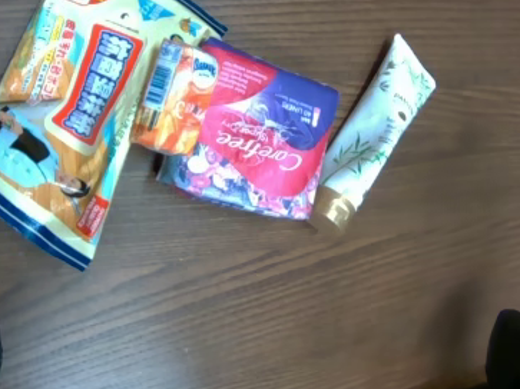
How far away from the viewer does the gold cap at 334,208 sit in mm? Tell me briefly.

Around 417mm.

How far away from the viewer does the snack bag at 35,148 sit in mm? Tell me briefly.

Around 319mm.

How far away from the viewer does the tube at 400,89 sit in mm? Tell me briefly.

Around 465mm.

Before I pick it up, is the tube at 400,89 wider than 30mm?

yep

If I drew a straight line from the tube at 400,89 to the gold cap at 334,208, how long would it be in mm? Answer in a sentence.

The distance is about 146mm.

